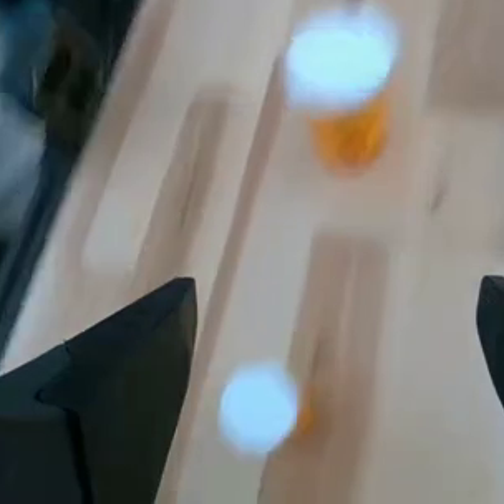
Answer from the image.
Q: Would a robot that believes the bottle seen at 340,58 is further right than the white cap seen at 259,398 in this view be mistaken?
[A] yes [B] no
A: [B] no
Q: Suppose the white cap seen at 259,398 got nudged directly toward the bottle seen at 340,58. Would it move to the right or left in the image?
[A] right [B] left
A: [A] right
Q: If you index the photo as a matrix with rows counted from the top, does the white cap seen at 259,398 sit in an earlier row than the bottle seen at 340,58?
[A] yes [B] no
A: [B] no
Q: Trimming the image from the top edge downward, which of the bottle seen at 340,58 or the white cap seen at 259,398 stays visible longer?
[A] the white cap [B] the bottle
A: [A] the white cap
